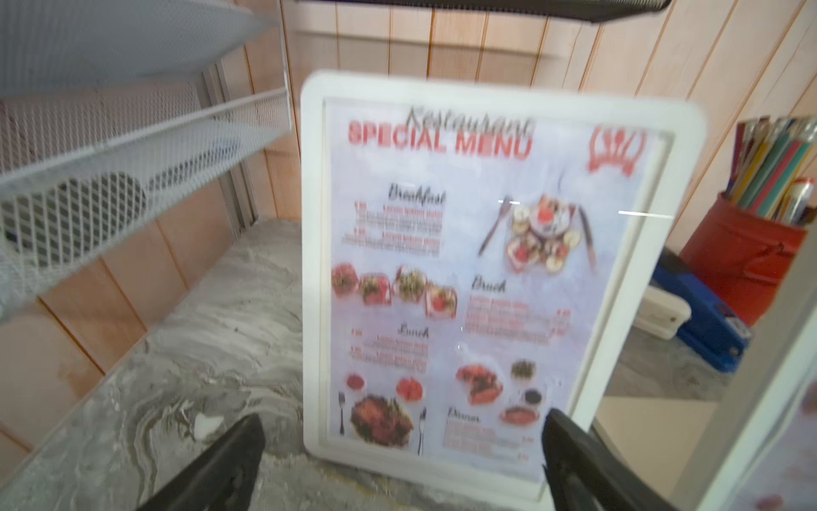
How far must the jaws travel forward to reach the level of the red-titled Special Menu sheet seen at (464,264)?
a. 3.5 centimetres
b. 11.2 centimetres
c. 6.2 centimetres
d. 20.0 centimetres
c.
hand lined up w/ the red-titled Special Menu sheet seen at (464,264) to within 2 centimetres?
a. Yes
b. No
b.
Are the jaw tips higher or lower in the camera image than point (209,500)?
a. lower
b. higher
b.
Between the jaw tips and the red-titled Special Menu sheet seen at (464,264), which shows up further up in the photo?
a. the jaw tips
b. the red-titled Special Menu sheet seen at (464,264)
b.
